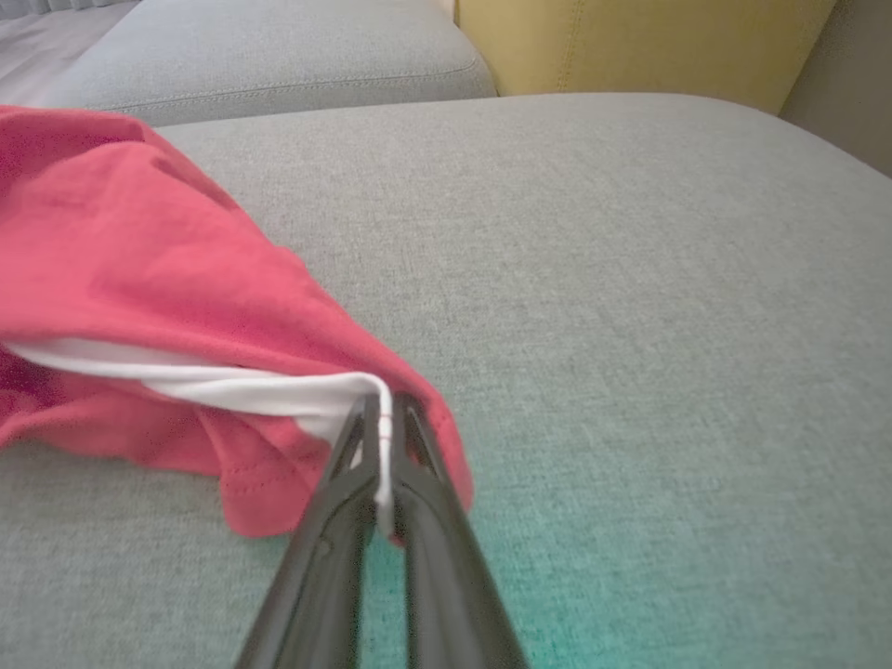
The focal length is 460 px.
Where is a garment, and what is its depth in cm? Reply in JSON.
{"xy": [5, 229], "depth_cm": 15.6}
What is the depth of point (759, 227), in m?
0.209
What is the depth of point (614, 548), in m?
0.121
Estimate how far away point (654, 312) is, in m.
0.171
